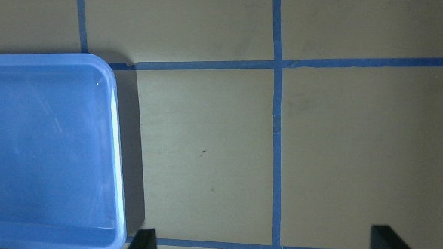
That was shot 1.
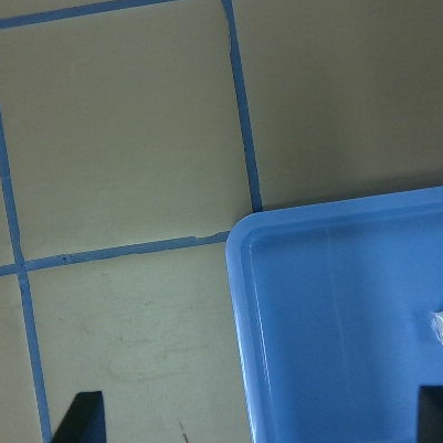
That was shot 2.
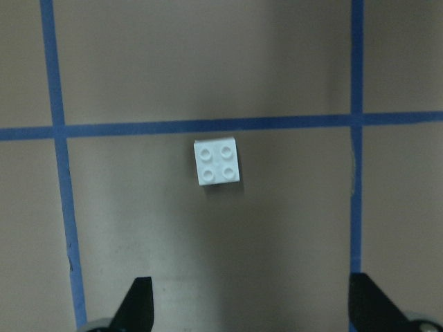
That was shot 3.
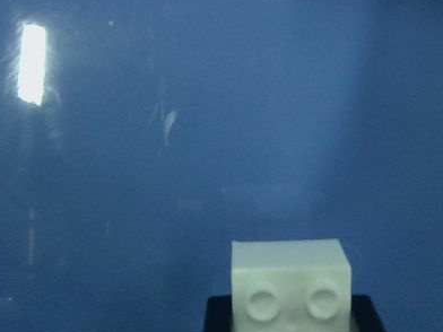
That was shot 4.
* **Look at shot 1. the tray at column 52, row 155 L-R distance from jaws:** Left 0.260 m.
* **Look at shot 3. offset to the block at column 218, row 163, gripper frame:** Left 0.017 m / up 0.051 m / forward 0.089 m.
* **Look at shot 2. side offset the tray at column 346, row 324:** Right 0.110 m.
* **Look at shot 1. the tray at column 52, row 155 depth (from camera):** 0.474 m.
